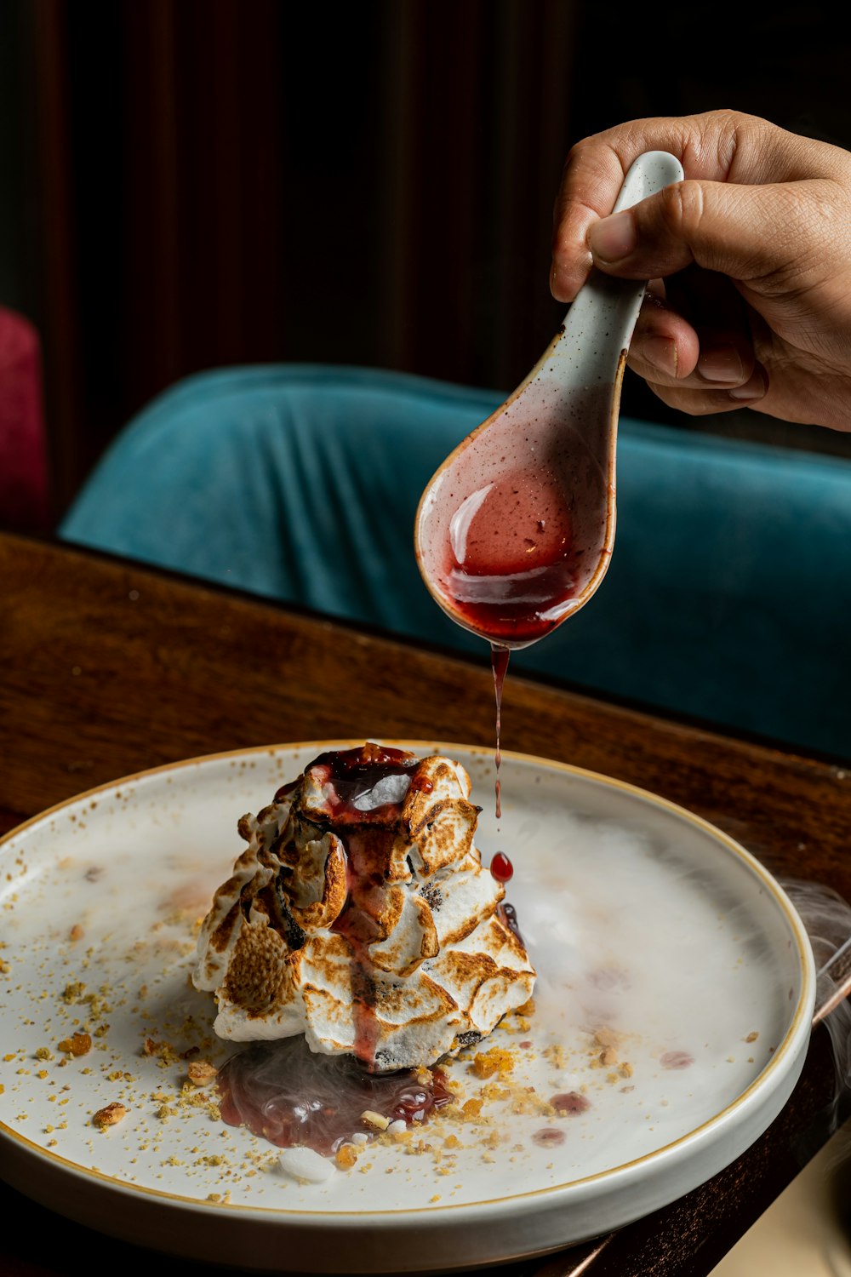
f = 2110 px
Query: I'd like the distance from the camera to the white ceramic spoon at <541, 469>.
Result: It's about 54.4 cm away.
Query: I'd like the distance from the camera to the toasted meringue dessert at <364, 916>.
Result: It's about 46.6 cm away.
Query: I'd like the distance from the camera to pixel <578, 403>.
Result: It's about 54.6 cm away.
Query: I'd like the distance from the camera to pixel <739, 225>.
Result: It's about 53.2 cm away.
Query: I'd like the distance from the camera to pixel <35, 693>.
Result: It's about 65.0 cm away.
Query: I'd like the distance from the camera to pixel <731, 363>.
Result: It's about 61.2 cm away.
